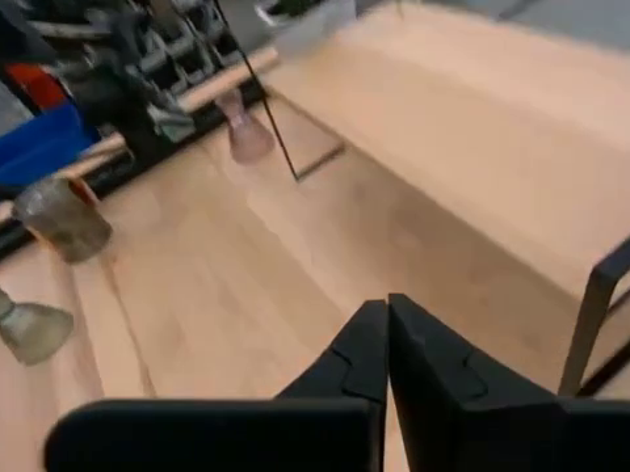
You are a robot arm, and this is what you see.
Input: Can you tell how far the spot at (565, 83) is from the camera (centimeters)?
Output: About 29.8 cm.
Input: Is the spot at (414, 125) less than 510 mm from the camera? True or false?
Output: True.
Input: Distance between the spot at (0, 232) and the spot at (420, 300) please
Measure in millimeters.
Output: About 658 mm.
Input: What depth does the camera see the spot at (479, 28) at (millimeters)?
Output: About 388 mm.
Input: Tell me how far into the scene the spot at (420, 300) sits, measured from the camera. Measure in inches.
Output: About 15.4 in.
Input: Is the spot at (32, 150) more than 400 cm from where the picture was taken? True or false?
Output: False.
